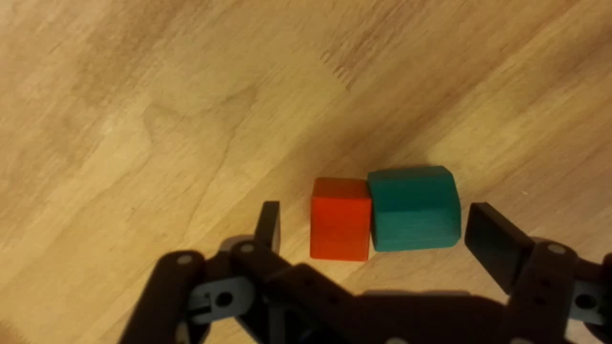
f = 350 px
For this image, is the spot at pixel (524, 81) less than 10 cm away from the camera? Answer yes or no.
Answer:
No.
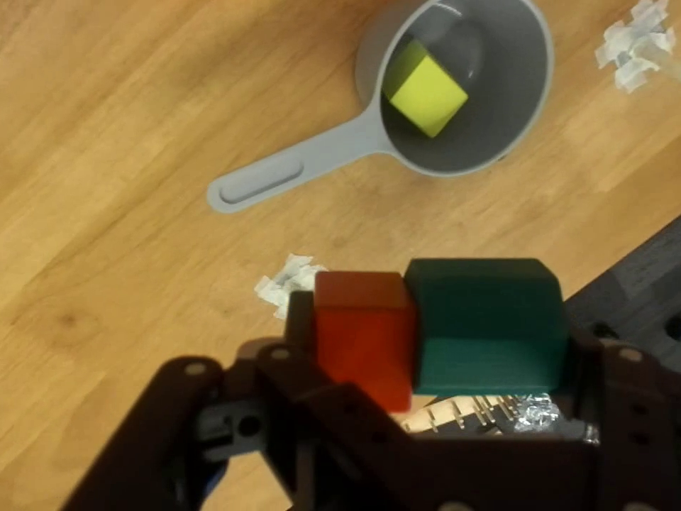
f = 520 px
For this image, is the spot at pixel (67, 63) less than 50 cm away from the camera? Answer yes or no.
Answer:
Yes.
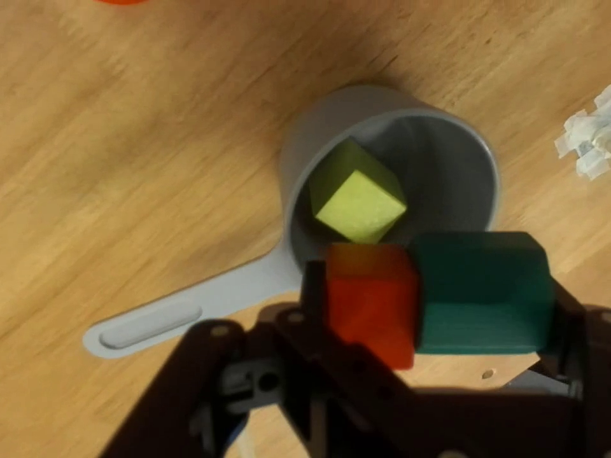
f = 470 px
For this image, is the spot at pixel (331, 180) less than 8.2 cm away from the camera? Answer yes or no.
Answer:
No.
